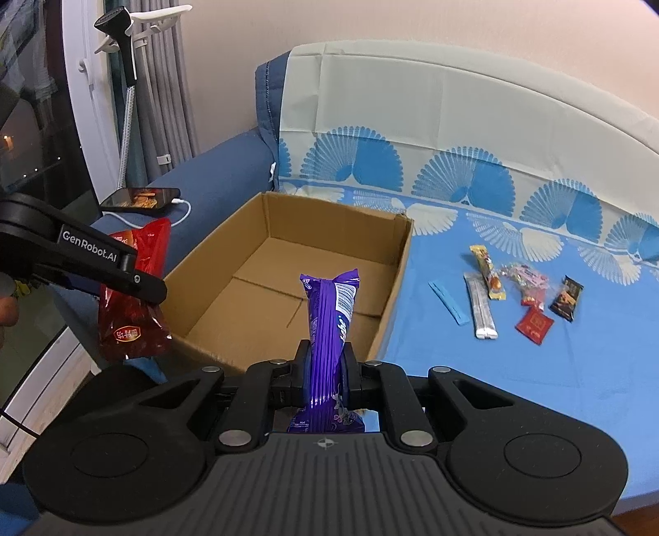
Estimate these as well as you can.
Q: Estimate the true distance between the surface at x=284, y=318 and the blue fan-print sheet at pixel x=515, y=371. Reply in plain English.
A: About 35.8 centimeters apart.
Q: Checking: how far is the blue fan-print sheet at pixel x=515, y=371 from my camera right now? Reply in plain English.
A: Looks like 38.2 centimeters.
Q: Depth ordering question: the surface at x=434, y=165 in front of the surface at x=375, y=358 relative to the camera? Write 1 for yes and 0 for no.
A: 0
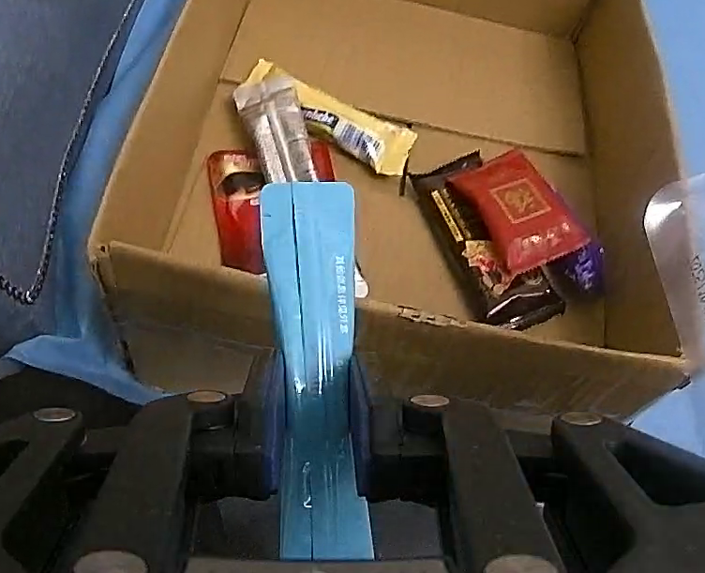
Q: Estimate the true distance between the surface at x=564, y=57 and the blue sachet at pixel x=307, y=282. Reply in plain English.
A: About 42.9 centimeters apart.
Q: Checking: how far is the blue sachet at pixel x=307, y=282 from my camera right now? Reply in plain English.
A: Looks like 15.7 centimeters.
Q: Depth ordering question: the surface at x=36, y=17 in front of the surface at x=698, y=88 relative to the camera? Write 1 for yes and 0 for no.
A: 1
